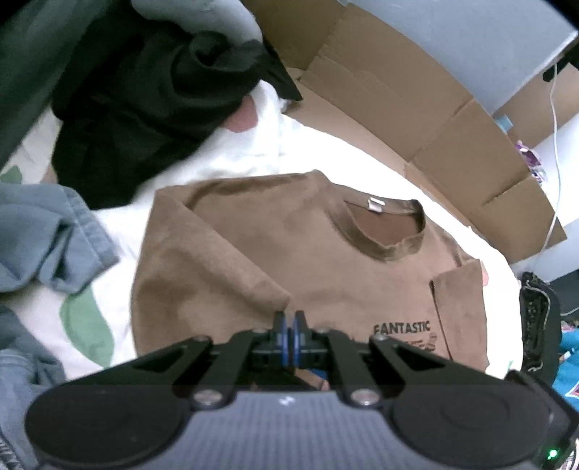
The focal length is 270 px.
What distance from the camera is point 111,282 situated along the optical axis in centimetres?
20.0

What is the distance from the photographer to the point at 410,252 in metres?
0.37

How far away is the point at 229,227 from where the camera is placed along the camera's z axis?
26.0cm

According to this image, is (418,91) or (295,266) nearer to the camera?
(295,266)

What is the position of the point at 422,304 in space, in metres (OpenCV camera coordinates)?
(0.194, 0.069, 0.348)

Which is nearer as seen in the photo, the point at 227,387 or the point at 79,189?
the point at 227,387

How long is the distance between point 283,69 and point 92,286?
46.5 cm

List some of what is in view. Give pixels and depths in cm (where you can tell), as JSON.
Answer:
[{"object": "white sheet", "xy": [224, 159], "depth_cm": 27.7}, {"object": "brown T-shirt", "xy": [326, 268], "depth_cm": 29.5}, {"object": "black bag", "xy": [536, 325]}]

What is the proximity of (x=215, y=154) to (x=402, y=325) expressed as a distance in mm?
309

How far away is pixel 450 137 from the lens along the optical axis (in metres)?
0.43

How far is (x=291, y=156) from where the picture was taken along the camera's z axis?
33.2 cm

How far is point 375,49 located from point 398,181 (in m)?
0.26

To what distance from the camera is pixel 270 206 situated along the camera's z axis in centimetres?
29.1

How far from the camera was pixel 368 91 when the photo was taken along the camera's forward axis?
0.44 meters

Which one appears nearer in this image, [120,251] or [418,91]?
[120,251]

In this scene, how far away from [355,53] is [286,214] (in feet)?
1.23

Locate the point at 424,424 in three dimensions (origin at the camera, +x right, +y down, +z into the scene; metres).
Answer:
(0.031, 0.038, 0.046)

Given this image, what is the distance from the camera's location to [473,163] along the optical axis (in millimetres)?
444
